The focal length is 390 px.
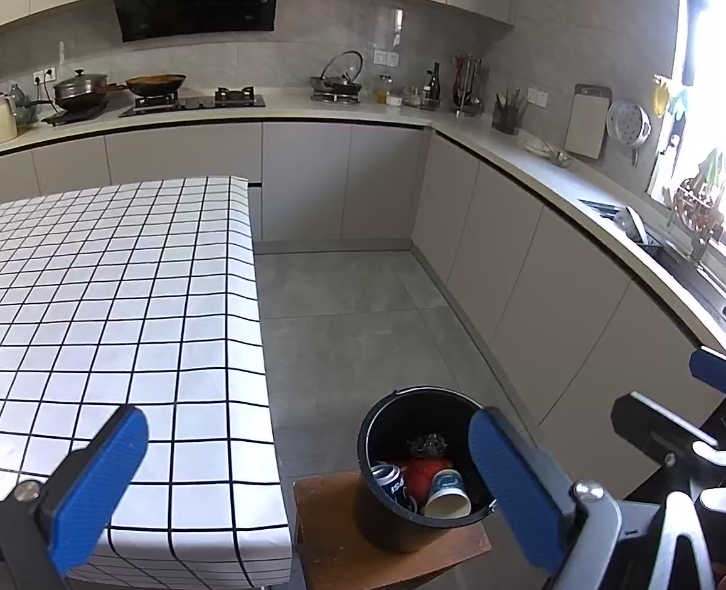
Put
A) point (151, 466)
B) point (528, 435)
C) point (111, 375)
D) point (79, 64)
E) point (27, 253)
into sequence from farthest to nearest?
1. point (79, 64)
2. point (528, 435)
3. point (27, 253)
4. point (111, 375)
5. point (151, 466)

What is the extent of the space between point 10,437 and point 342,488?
1.971 feet

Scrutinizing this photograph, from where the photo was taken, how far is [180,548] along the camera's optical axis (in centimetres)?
19.5

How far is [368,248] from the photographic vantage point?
2.211m

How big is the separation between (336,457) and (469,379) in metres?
0.676

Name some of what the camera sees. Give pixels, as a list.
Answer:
- bucket (379,511)

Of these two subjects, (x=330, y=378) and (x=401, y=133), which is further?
(x=401, y=133)

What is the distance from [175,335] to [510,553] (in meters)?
1.199

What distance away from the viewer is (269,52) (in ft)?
6.033

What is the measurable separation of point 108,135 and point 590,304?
2.044 m

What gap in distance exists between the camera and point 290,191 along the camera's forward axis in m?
1.868

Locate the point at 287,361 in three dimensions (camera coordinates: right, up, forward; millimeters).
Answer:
(-297, -265, 1479)

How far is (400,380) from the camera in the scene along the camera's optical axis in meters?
1.496

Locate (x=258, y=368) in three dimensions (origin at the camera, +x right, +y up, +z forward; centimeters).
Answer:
(-9.8, -7.0, 34.9)

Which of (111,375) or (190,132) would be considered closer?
(111,375)

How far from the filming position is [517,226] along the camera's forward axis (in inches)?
53.08

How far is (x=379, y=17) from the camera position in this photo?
1861 mm

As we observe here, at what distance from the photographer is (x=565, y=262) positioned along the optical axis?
44.49 inches
